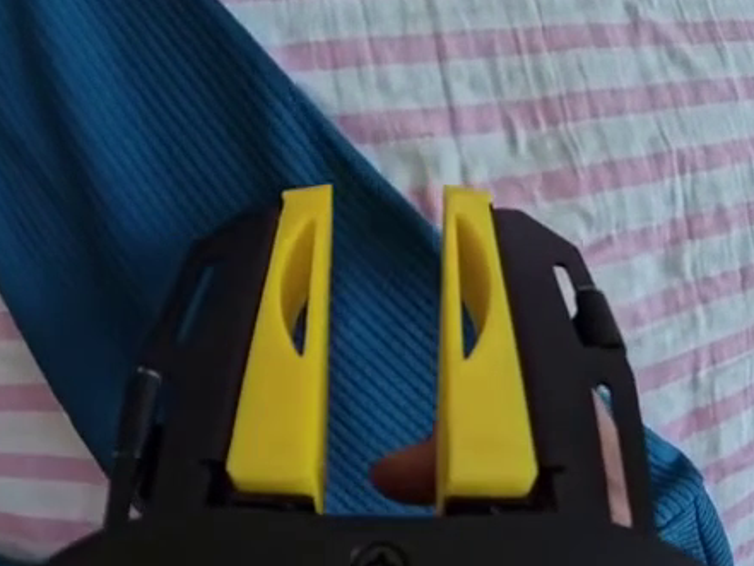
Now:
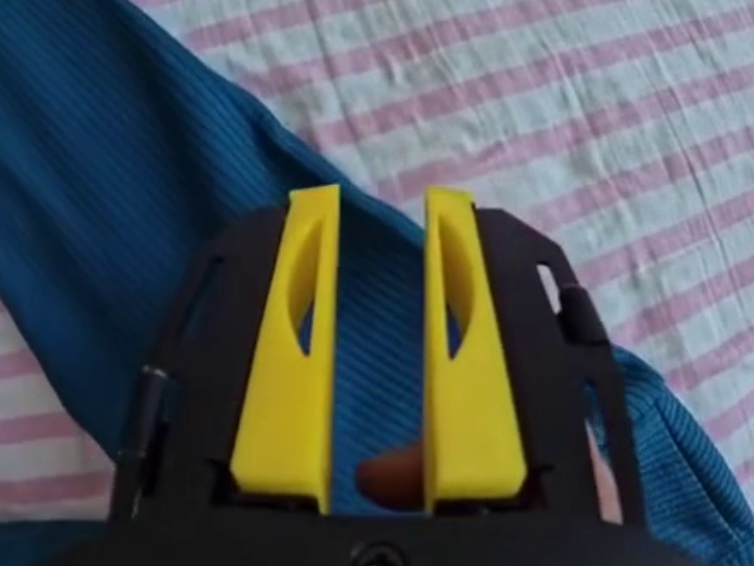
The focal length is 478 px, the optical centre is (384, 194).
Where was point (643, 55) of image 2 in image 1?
[743, 161]
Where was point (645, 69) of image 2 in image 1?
[743, 176]
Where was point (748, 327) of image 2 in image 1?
out of view
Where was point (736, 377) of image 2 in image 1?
[752, 473]
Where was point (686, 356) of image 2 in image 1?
[720, 454]
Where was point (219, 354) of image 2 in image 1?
on the gripper
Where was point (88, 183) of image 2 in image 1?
[153, 213]
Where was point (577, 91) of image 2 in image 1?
[684, 191]
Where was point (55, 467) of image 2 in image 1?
[77, 508]
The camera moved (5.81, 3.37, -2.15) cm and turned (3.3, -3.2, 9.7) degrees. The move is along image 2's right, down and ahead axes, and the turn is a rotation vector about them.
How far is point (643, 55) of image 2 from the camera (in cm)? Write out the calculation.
In image 1: (743, 161)
Lens distortion: too large to triangulate
Depth by eye ≈ 21.4 cm
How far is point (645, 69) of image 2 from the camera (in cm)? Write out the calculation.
In image 1: (743, 176)
Lens distortion: too large to triangulate
Depth by eye ≈ 21.3 cm
